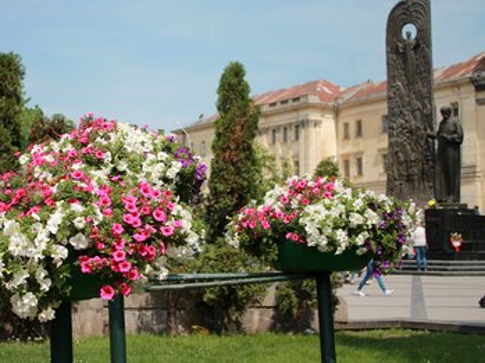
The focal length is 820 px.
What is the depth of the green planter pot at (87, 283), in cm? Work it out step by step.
Endpoints: (77, 265), (77, 301)
Real size ≈ 12.2 cm
Apparent size = 301 - 265 = 36 px
Depth = focal length · real size / apparent size = 820 · 12.2 / 36 = 277.9 cm
